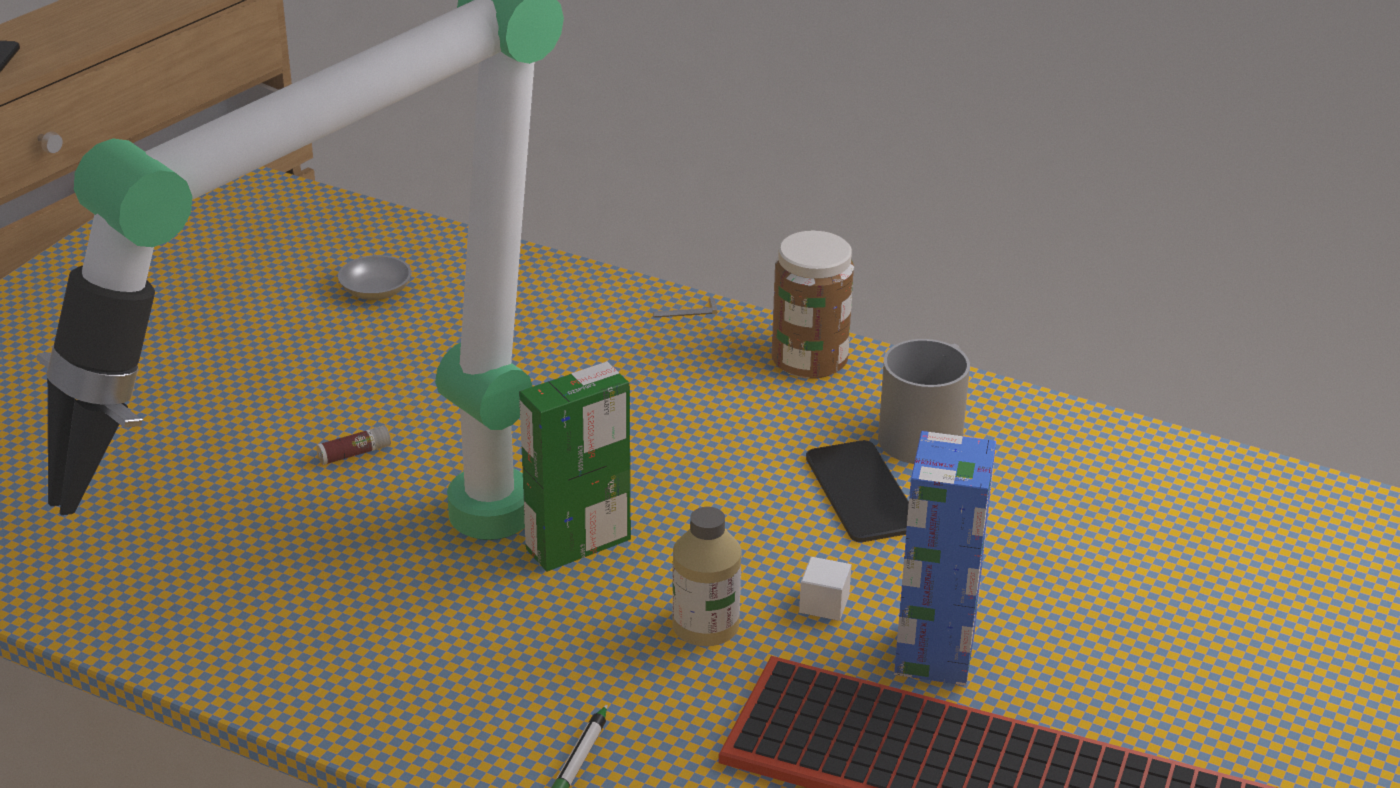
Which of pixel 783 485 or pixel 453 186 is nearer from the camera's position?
pixel 783 485

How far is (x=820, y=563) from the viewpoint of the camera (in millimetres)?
1919

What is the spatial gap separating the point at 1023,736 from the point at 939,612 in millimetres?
124

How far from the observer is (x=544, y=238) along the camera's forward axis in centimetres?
372.5

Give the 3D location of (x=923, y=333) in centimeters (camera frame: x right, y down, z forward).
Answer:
(36.4, -9.8, 349.0)

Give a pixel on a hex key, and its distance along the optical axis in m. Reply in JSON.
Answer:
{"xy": [688, 311], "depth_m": 2.323}

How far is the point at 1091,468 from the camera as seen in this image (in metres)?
2.105

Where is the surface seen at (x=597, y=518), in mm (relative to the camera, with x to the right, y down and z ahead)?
(-94, 114, 1965)

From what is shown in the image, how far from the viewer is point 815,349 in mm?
2201

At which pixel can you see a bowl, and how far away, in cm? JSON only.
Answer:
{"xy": [374, 276], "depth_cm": 237.6}

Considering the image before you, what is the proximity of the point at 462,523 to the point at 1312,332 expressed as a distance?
1.957 metres

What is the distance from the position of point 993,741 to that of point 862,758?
0.365 feet

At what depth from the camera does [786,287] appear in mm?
2173

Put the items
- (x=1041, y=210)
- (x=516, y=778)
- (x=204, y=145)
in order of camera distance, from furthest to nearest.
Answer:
(x=1041, y=210) → (x=516, y=778) → (x=204, y=145)

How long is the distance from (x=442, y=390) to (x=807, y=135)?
220.4cm

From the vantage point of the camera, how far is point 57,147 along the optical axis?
273.0 centimetres

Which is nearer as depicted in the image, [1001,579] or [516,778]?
[516,778]

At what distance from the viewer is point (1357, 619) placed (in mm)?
1923

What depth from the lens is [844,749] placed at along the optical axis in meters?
1.754
